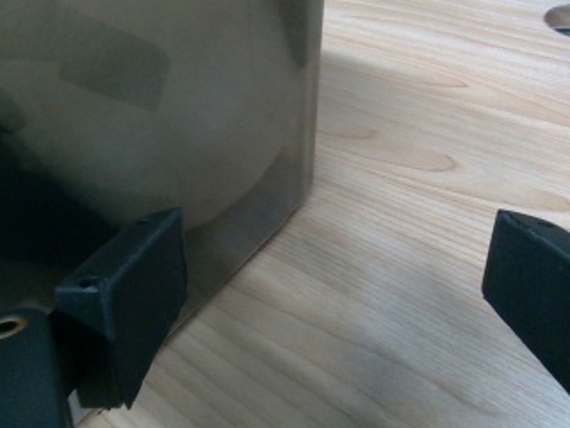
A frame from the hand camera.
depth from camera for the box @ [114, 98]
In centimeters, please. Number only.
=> 7.5
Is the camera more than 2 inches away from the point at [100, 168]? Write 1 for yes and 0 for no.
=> 1
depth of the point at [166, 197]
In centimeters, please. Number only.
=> 9.2
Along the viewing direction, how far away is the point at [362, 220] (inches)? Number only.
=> 6.4
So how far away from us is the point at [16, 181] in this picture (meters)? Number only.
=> 0.078
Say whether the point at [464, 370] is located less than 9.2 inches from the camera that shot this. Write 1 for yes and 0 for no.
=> 1
